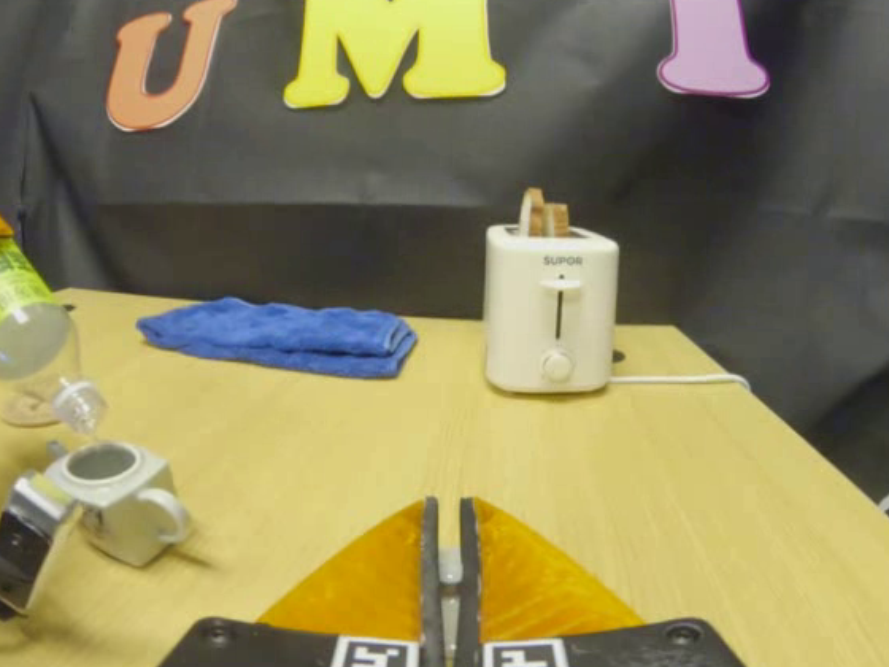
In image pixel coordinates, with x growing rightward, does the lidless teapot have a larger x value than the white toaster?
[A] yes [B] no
[B]
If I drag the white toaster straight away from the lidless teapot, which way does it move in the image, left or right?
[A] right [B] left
[A]
